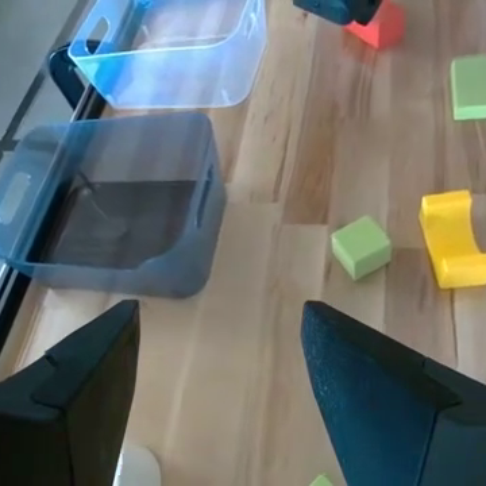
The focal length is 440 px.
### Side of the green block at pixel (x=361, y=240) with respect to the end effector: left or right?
Right for the green block at pixel (x=361, y=240).

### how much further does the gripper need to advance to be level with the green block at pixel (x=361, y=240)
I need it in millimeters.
197 mm or so.

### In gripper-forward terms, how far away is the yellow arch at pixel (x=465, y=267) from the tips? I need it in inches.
Still 6.4 in.

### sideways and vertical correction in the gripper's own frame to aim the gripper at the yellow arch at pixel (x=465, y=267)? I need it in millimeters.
Move the gripper 168 mm right and 53 mm down.

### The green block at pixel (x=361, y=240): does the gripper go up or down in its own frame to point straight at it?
Move down.

